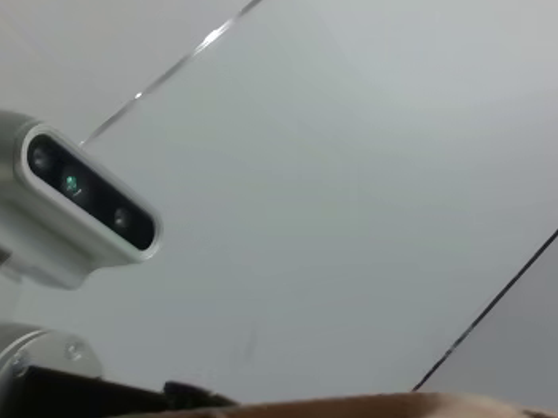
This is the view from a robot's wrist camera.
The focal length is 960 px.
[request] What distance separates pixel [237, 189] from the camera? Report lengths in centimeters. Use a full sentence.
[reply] The estimated depth of pixel [237, 189] from the camera is 88.9 centimeters.
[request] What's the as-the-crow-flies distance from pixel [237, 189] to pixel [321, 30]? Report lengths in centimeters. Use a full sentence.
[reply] A string stretched from pixel [237, 189] to pixel [321, 30] would measure 17.1 centimeters.
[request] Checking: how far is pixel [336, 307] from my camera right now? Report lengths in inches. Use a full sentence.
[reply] From the lens, pixel [336, 307] is about 37.0 inches away.
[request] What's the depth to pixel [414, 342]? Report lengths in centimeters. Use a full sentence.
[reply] Pixel [414, 342] lies at roughly 97.6 centimeters from the camera.
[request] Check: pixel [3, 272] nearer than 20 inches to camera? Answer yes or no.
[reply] yes
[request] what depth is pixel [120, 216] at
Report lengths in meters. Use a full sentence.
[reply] The camera is separated from pixel [120, 216] by 0.337 meters.
